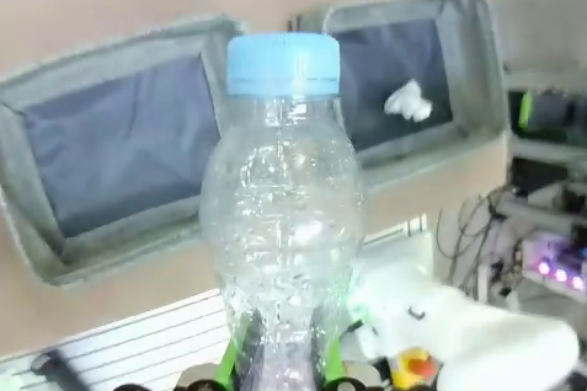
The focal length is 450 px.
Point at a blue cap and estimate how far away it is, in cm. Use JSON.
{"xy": [270, 64], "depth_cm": 9.7}
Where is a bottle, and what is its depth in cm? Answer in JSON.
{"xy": [281, 196], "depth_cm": 9.8}
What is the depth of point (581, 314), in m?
2.712
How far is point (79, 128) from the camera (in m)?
0.462
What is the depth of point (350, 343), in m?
0.850
